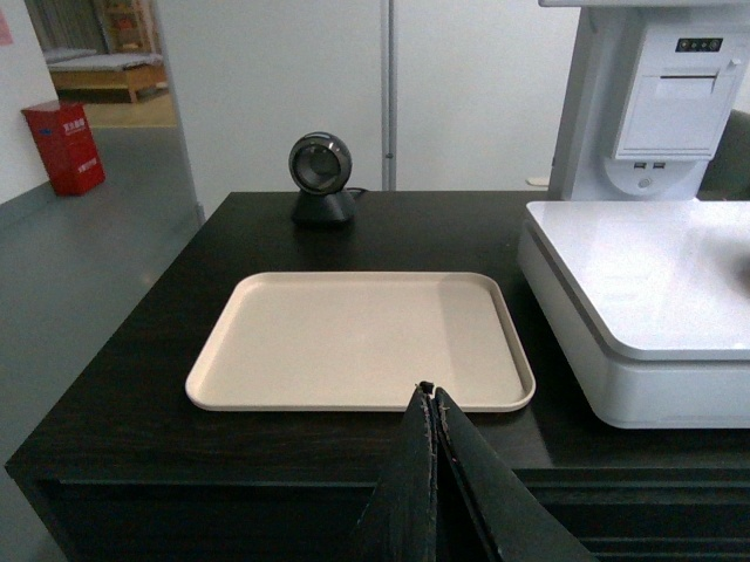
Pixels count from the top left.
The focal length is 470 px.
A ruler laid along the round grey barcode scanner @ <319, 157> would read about 135 mm.
